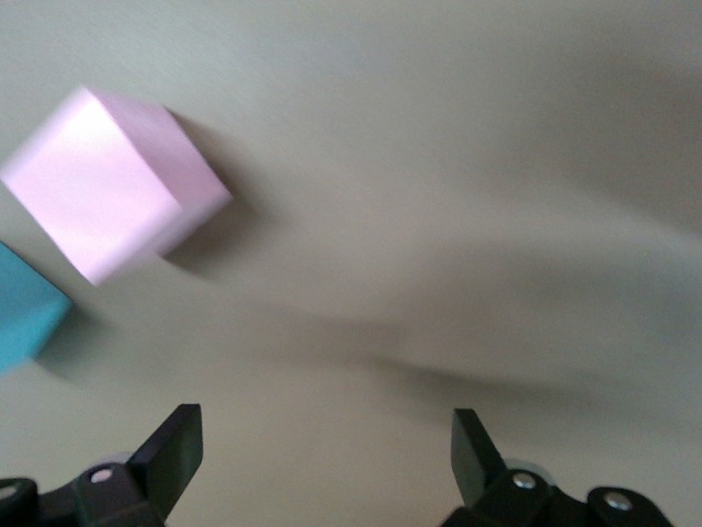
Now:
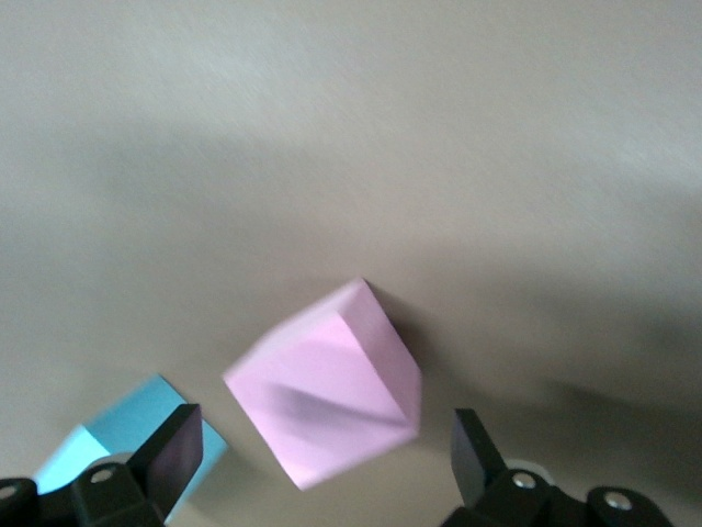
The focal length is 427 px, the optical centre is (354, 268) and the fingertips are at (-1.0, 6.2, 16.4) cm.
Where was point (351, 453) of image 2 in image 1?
[125, 231]
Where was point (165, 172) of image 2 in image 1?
out of view
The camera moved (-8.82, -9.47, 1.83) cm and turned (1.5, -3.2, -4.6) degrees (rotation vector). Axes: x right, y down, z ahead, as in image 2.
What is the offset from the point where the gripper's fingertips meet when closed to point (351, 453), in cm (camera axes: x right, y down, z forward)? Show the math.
Match in image 1: (125, 231)
Lens distortion: small
Corrected for the turn = (125, 231) rotated by (-1.5, 3.2, 4.6) degrees = (158, 226)
Shift in y = 226 - 453 = -227 px
Pixels from centre = 226 - 268 = -42 px
Depth = (focal length * move down - pixels from centre * move ahead) / shift = (427 * (-9.47) - (-42) * 1.83) / (-227) = (-4043.69 - (-76.86)) / (-227) = -3966.83 / (-227) = 17.5 cm
Right of the camera = (x - centre x) * depth / focal length = (351 - 354) * 17.5 / 427 = -0.1 cm
Down from the camera = (y - centre y) * depth / focal length = (453 - 268) * 17.5 / 427 = 7.6 cm
Offset = (right, down, depth) - fingertips = (-0.1, 7.6, 17.5) - (-1.0, 6.2, 16.4) = (0.9, 1.4, 1.1) cm
Between the fingers? maybe
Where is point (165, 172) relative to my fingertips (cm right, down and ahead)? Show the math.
Match in image 1: out of view, so can't triangulate
Estimated depth ~ 23.2 cm
Right of the camera = (x - centre x) * depth / focal length = (165 - 354) * 23.2 / 427 = -10.3 cm
Down from the camera = (y - centre y) * depth / focal length = (172 - 268) * 23.2 / 427 = -5.2 cm
Offset = (right, down, depth) - fingertips = (-10.3, -5.2, 23.2) - (-1.0, 6.2, 16.4) = (-9.3, -11.4, 6.8) cm
Between the fingers? no
